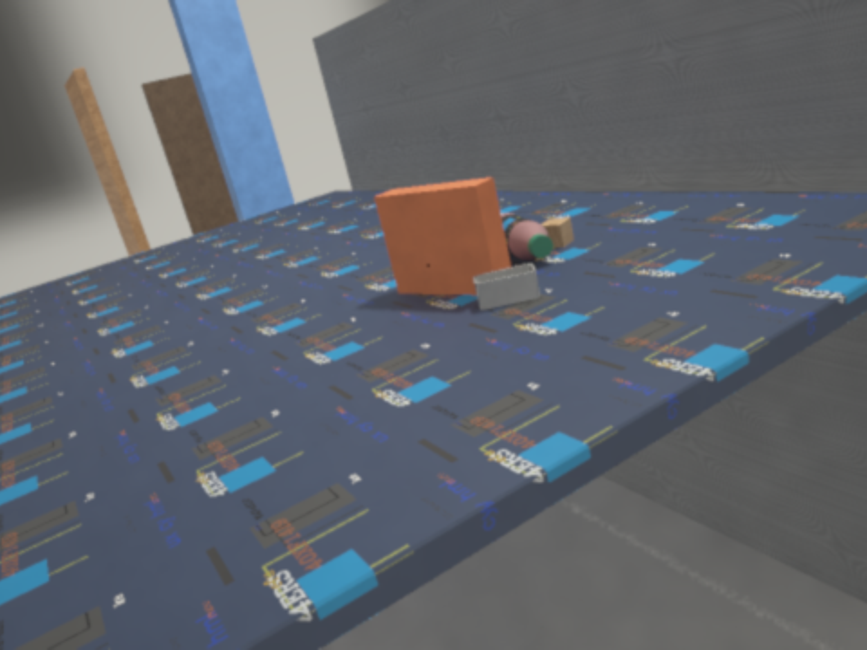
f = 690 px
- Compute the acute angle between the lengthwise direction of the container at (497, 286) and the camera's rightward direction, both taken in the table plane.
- 1 deg
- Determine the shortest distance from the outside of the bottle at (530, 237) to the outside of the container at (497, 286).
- 0.084 meters
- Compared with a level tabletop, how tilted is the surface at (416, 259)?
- 90 deg
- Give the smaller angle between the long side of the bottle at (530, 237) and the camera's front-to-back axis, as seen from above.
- 10 deg
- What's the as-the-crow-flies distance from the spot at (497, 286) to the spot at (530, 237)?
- 0.149 meters
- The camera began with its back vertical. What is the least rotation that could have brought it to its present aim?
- 19 deg
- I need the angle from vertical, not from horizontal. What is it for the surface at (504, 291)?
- 0 deg
